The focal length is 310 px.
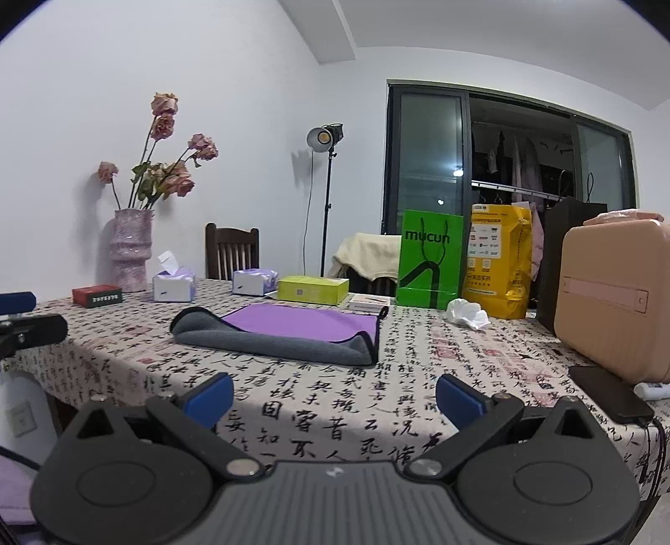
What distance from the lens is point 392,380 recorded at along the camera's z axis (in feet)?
1.121

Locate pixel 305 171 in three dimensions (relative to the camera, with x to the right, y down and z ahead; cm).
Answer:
(-23.7, -100.1, 223.3)

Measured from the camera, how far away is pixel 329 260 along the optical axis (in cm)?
223.9

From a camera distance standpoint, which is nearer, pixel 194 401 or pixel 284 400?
pixel 194 401

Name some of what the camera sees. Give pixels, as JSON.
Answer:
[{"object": "phone", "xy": [608, 394]}]

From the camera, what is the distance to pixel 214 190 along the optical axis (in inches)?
49.09

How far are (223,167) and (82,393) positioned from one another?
121.6 cm

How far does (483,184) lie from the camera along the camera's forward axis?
2.719 meters

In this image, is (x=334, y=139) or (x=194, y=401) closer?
(x=194, y=401)

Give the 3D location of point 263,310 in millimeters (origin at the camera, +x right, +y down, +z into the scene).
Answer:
(-150, 17, 629)

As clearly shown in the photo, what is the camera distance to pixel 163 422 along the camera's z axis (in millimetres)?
68

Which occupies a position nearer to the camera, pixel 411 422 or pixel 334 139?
pixel 411 422

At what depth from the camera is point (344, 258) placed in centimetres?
167.9

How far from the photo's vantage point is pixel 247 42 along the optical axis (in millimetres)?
1175

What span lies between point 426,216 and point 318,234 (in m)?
1.408

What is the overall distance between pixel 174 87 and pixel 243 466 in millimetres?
1295

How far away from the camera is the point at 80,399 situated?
0.350 metres

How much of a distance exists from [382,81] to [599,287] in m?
2.469
